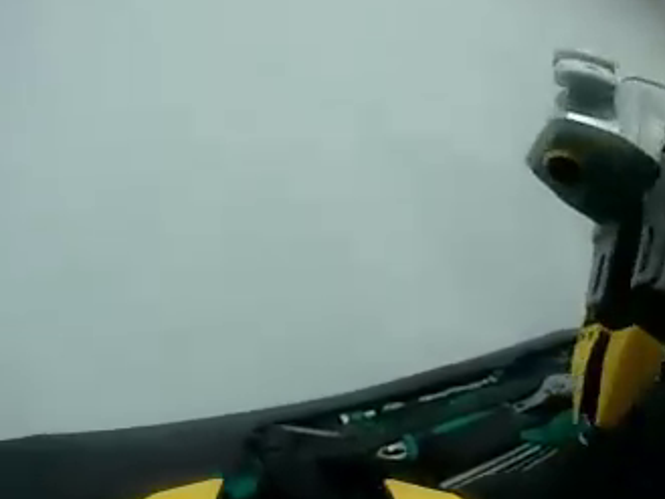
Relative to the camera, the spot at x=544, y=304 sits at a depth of 32.7in.
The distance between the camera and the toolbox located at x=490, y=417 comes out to 10.1in.
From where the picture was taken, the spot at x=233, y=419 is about 20.7in away.
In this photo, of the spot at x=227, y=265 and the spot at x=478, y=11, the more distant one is the spot at x=478, y=11.
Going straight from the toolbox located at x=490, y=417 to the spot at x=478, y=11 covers 40.9in.
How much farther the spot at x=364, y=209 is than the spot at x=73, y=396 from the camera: 8.2in.
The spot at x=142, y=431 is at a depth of 19.4in.
